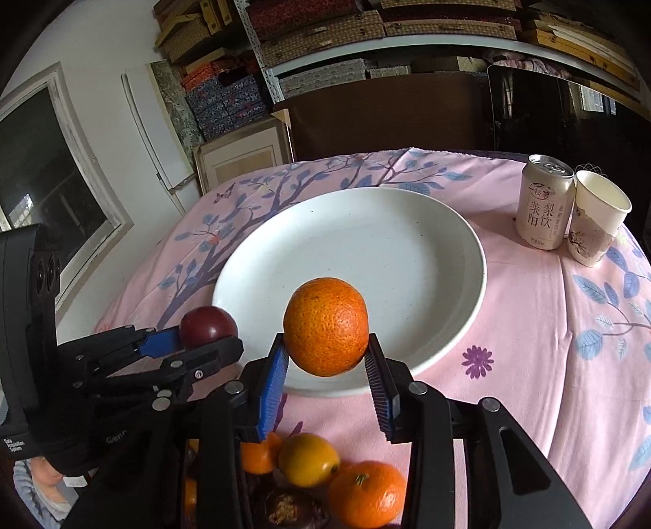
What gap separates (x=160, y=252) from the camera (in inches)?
16.32

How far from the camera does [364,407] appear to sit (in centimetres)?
15.9

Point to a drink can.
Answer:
(543, 204)

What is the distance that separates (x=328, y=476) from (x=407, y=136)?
106.8cm

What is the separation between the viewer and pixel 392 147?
0.916 metres

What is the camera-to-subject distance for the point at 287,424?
16.2cm

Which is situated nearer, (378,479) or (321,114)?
(378,479)

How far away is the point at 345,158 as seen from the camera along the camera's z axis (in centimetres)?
48.3

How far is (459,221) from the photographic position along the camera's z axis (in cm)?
21.5

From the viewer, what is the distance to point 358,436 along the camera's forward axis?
14.4 cm

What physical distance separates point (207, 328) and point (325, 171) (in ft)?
1.265

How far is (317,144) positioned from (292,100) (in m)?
0.248

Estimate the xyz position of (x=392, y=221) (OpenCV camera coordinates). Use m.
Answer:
(0.076, -0.066, 0.282)

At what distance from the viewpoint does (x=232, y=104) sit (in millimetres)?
1055

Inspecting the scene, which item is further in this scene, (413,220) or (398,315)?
(413,220)

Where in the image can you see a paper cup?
(598,218)

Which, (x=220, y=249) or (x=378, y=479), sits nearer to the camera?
(x=378, y=479)

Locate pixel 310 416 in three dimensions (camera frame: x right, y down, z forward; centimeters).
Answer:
(-1.3, 10.1, 16.4)

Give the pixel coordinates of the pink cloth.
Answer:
[549,326]

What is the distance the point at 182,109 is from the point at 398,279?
1618 mm
